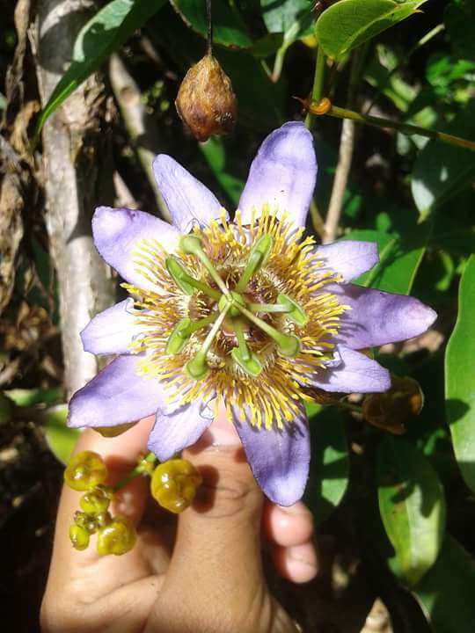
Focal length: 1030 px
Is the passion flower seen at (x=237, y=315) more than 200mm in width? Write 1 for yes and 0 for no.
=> 0
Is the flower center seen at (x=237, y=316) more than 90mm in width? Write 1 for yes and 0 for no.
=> 0
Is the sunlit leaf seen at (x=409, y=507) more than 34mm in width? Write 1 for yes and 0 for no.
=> 0
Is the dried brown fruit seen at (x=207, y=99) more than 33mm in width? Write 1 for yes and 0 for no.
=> 0
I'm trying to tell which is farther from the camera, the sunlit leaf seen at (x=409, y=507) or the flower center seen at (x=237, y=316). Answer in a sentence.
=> In this photo, of the sunlit leaf seen at (x=409, y=507) and the flower center seen at (x=237, y=316), the more distant one is the sunlit leaf.
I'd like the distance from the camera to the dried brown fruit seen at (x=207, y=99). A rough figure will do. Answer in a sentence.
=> The z-distance from the camera to the dried brown fruit seen at (x=207, y=99) is 24cm.
